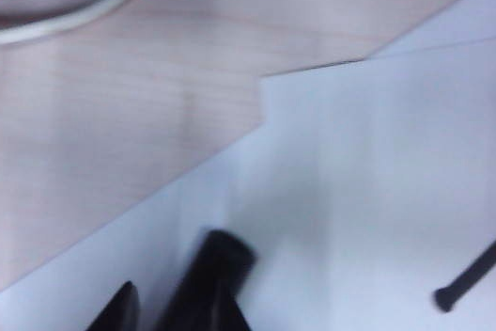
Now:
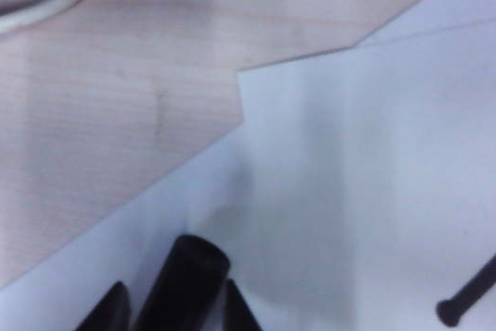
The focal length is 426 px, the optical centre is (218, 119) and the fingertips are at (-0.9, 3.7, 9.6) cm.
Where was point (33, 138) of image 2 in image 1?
[64, 133]
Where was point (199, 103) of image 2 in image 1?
[224, 105]
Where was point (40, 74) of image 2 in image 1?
[74, 75]
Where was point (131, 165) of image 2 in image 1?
[159, 159]
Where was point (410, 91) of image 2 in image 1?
[420, 99]
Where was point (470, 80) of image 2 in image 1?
[473, 91]
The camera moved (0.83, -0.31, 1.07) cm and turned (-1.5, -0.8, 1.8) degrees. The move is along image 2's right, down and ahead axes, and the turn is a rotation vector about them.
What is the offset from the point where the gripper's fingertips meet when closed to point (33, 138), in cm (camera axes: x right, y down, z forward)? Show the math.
In image 1: (64, 133)
Lens distortion: small
Without the rotation = (64, 133) rotated by (1.5, 0.8, -1.8) degrees = (71, 127)
Shift in x = 71 - 33 = 38 px
Pixels from centre = 71 - 218 = -147 px
Depth = (focal length * move right - pixels from centre * move ahead) / shift = (426 * 0.83 - (-147) * 1.07) / 38 = (353.58 - (-157.29)) / 38 = 510.87 / 38 = 13.4 cm
Right of the camera = (x - centre x) * depth / focal length = (33 - 218) * 13.4 / 426 = -5.8 cm
Down from the camera = (y - centre y) * depth / focal length = (138 - 119) * 13.4 / 426 = 0.6 cm
Offset = (right, down, depth) - fingertips = (-5.8, 0.6, 13.4) - (-0.9, 3.7, 9.6) = (-4.9, -3.1, 3.8) cm
Between the fingers? no
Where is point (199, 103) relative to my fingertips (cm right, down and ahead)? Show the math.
In image 1: (224, 105)
Lens distortion: small
Without the rotation = (224, 105) rotated by (1.5, 0.8, -1.8) degrees = (229, 94)
Shift in x = 229 - 199 = 30 px
Pixels from centre = 229 - 218 = 11 px
Depth = (focal length * move right - pixels from centre * move ahead) / shift = (426 * 0.83 - 11 * 1.07) / 30 = (353.58 - 11.77) / 30 = 341.81 / 30 = 11.4 cm
Right of the camera = (x - centre x) * depth / focal length = (199 - 218) * 11.4 / 426 = -0.5 cm
Down from the camera = (y - centre y) * depth / focal length = (103 - 119) * 11.4 / 426 = -0.4 cm
Offset = (right, down, depth) - fingertips = (-0.5, -0.4, 11.4) - (-0.9, 3.7, 9.6) = (0.4, -4.1, 1.8) cm
Between the fingers? no
